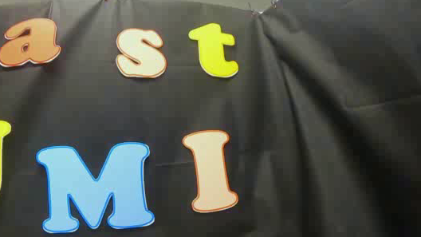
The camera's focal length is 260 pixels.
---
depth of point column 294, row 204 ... 0.872 m
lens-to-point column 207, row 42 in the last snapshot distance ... 1.004 m
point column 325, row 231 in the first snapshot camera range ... 0.738 m
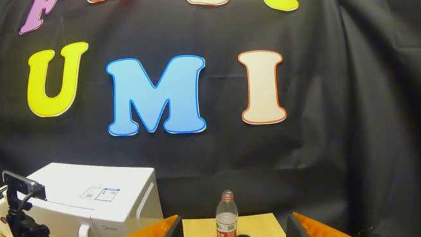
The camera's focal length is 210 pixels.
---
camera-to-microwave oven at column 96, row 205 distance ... 0.355 m
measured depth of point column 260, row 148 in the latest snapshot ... 0.720 m
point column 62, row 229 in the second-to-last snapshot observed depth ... 0.589 m
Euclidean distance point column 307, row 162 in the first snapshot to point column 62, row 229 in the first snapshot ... 0.856 m
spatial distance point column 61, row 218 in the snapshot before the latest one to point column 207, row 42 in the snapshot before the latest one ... 0.902 m
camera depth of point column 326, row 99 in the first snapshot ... 0.844 m
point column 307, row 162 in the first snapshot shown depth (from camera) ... 0.872 m
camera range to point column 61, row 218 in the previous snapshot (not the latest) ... 0.597 m
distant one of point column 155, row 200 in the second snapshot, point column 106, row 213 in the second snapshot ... Point column 155, row 200 in the second snapshot
